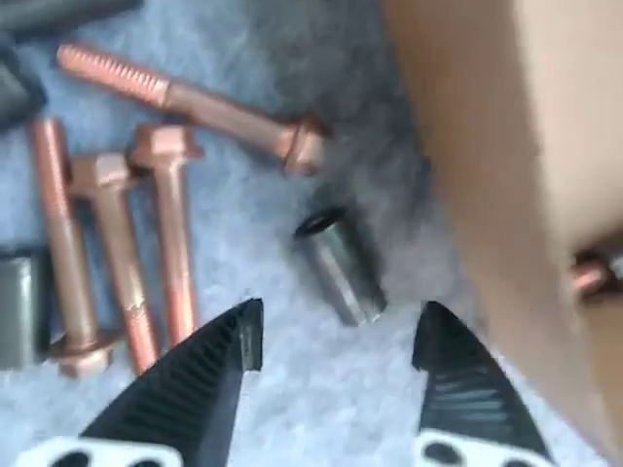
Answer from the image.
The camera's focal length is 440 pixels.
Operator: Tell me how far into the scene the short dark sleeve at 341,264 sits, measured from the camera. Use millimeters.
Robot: 142 mm.
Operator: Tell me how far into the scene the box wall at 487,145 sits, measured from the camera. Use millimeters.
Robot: 101 mm.
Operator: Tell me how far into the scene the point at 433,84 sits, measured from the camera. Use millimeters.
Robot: 116 mm.
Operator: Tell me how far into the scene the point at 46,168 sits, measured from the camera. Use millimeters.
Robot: 122 mm.
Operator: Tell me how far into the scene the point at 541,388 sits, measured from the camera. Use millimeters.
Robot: 139 mm.
